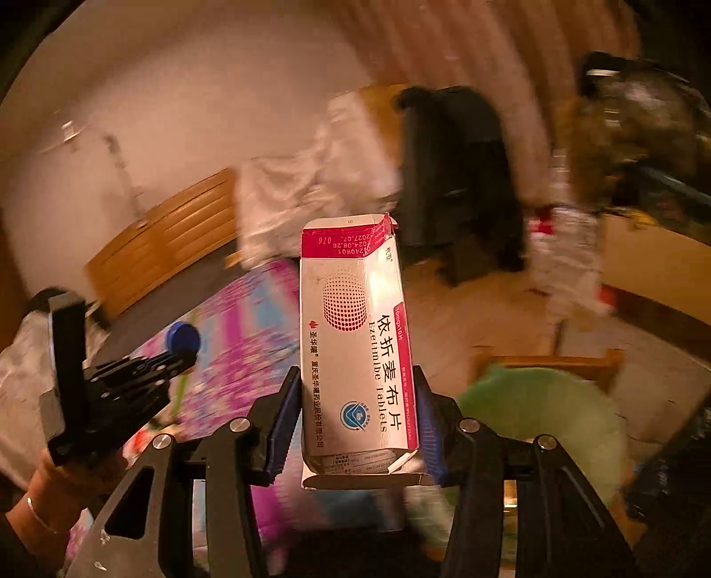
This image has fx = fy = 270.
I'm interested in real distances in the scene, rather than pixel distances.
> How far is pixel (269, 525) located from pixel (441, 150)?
~122.3 cm
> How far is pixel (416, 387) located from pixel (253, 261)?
~124.3 cm
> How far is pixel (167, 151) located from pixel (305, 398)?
~225.2 cm
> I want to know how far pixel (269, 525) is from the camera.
~26.2 cm
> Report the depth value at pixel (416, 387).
~10.0 cm
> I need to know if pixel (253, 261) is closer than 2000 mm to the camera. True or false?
true
